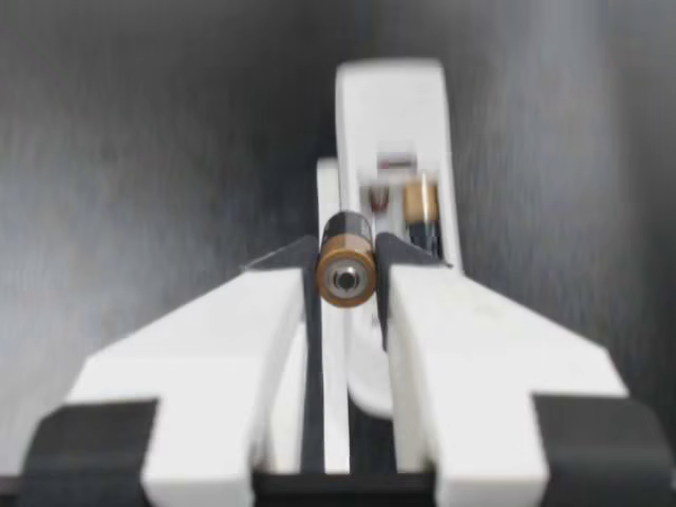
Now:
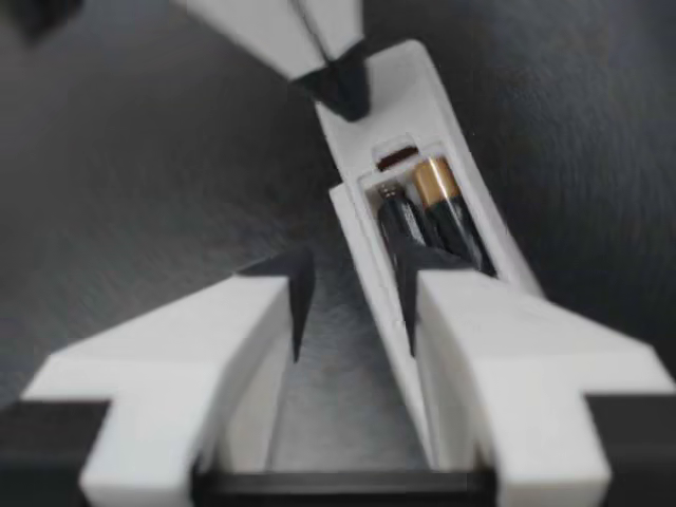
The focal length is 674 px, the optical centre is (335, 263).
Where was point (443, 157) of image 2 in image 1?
[435, 184]
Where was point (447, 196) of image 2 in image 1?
[426, 218]
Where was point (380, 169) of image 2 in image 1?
[378, 170]
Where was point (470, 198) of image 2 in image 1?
[446, 224]
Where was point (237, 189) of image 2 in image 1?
[230, 134]
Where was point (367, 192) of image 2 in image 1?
[361, 188]
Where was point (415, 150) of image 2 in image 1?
[413, 166]
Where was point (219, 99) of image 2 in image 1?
[239, 45]
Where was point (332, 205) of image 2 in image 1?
[315, 183]
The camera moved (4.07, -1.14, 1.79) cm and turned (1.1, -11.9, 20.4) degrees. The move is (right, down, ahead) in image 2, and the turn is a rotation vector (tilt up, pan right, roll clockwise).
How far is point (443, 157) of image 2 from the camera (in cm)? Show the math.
Same point in image 1: (435, 184)
Lens distortion: small
With the camera's turn undone = (435, 184) rotated by (-1.1, 11.9, -20.4) degrees = (547, 137)
Parallax in x = 547 − 443 = 104 px
Pixels from centre = 547 − 335 = 212 px
Depth = (focal length × move right − pixels from centre × move ahead) / parallax = (674 × 4.07 − 212 × 1.79) / 104 = (2743.18 − 379.48) / 104 = 2363.7 / 104 = 22.7 cm
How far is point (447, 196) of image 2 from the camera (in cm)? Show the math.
Same point in image 1: (426, 218)
Lens distortion: small
With the camera's turn undone = (426, 218) rotated by (-1.1, 11.9, -20.4) degrees = (551, 173)
Parallax in x = 551 − 447 = 104 px
Pixels from centre = 551 − 335 = 216 px
Depth = (focal length × move right − pixels from centre × move ahead) / parallax = (674 × 4.07 − 216 × 1.79) / 104 = (2743.18 − 386.64) / 104 = 2356.54 / 104 = 22.7 cm
